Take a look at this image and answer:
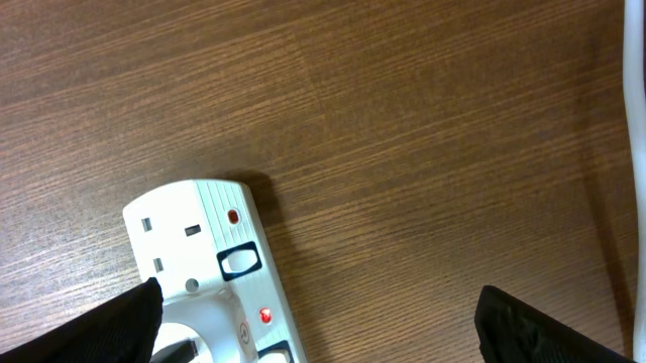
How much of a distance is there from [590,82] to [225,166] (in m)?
0.220

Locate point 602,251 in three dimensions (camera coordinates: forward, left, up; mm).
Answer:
(181, -157, -40)

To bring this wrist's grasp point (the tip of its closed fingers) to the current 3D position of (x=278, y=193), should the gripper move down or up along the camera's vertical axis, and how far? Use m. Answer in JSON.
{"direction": "up", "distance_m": 0.027}

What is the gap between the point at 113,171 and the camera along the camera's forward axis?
0.665 feet

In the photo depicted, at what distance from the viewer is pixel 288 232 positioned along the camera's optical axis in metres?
0.193

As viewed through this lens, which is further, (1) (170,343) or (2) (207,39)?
(2) (207,39)

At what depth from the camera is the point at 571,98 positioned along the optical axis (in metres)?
0.188

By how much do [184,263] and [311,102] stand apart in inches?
4.54

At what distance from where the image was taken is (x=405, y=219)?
189 mm

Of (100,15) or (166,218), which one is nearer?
(166,218)

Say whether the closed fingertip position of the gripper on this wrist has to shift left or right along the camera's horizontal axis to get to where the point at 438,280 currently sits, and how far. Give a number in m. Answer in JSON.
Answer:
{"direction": "right", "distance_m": 0.067}

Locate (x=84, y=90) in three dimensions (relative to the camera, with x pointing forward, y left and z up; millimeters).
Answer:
(209, 152, 58)

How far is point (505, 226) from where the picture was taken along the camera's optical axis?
0.607 ft

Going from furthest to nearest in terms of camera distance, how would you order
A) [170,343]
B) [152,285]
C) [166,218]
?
[166,218]
[170,343]
[152,285]

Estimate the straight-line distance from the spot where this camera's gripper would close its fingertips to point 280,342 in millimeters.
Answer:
90

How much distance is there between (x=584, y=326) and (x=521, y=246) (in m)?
0.053

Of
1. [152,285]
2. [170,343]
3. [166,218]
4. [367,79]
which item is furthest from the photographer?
[367,79]

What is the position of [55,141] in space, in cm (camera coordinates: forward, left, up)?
(20.7, 16.9, 2.5)

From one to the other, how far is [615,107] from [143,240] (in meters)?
0.274

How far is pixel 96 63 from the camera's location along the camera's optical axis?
20.9 centimetres

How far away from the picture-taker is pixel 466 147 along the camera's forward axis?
19.0cm

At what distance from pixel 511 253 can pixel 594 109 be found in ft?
0.317

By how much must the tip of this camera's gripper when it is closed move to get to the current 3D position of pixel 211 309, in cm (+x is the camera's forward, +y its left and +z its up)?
(4.4, 4.6, -2.0)

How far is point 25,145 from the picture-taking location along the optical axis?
20.8cm

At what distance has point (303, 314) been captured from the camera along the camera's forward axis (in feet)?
0.618

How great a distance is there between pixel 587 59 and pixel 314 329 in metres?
0.223

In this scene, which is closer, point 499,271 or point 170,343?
point 170,343
